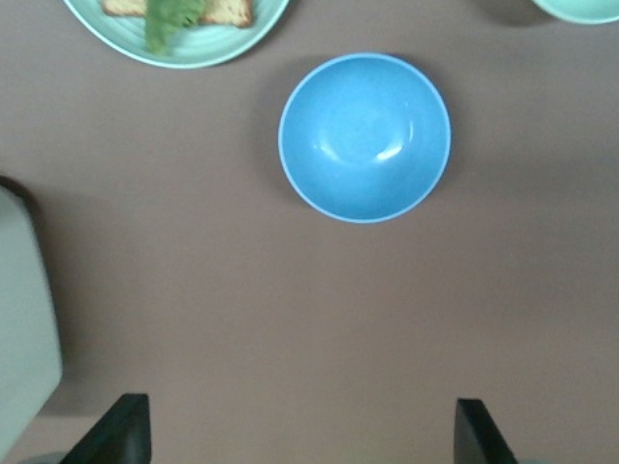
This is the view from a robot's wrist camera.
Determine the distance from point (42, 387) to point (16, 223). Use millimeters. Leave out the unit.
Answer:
165
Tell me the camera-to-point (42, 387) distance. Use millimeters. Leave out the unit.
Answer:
519
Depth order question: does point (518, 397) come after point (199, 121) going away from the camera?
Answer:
Yes.
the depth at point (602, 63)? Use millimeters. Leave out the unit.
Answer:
420
